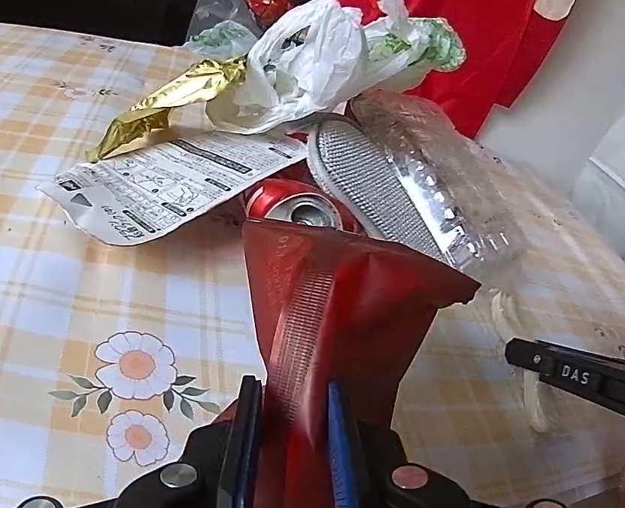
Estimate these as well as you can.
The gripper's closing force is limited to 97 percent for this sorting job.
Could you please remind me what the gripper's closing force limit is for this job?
97 percent
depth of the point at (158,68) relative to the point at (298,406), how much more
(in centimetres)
Approximately 38.6 centimetres
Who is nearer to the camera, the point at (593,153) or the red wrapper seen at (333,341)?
The red wrapper seen at (333,341)
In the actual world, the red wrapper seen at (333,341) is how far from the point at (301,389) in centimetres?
Approximately 1.5 centimetres
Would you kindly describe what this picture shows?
A gripper is at a red wrapper in front of a pile of litter, including a drink can, a clear plastic container and a white plastic bag, on a table with a checked floral cloth.
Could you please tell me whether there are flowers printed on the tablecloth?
Yes, there are.
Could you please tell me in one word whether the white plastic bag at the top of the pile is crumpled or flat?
Crumpled
